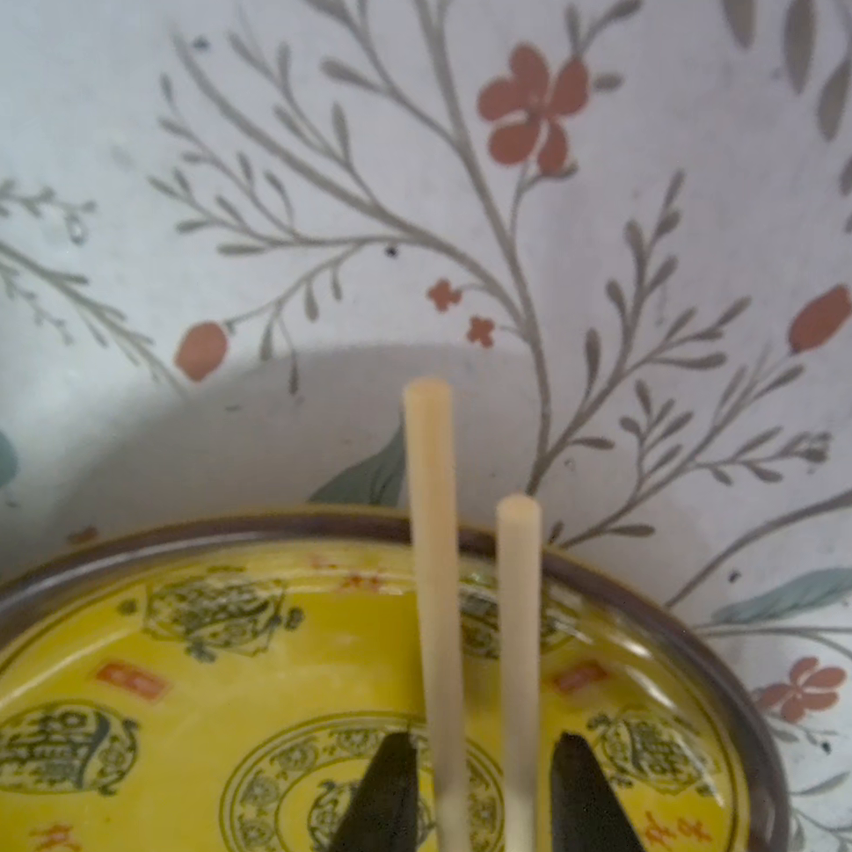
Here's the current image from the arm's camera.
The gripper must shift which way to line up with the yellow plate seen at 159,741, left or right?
left
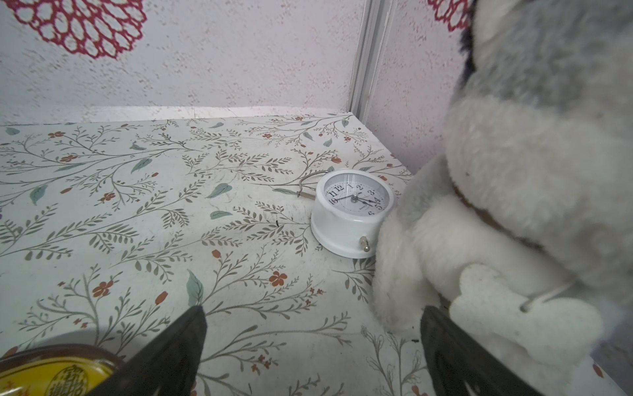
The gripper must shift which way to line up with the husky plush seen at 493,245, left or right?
right
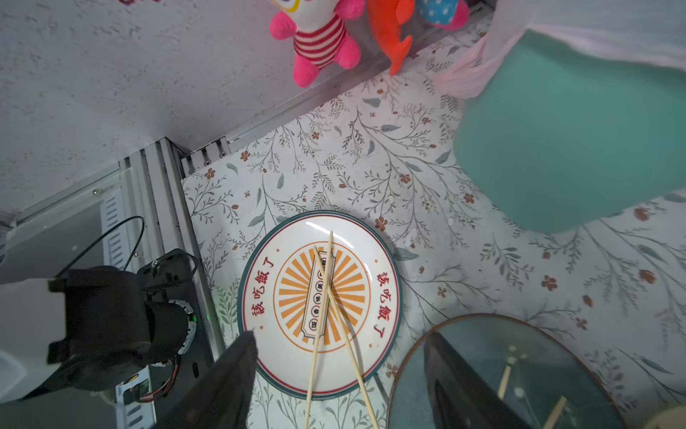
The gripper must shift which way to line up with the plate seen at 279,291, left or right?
left
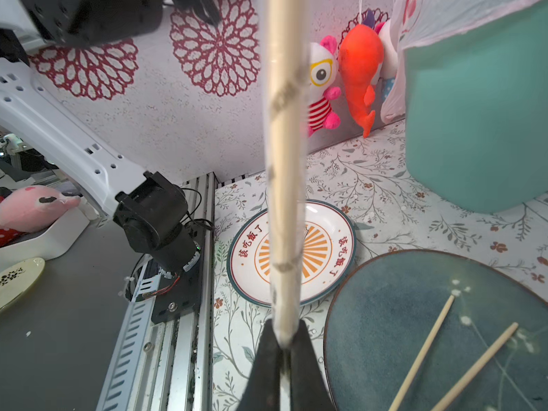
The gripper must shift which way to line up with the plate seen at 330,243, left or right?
right
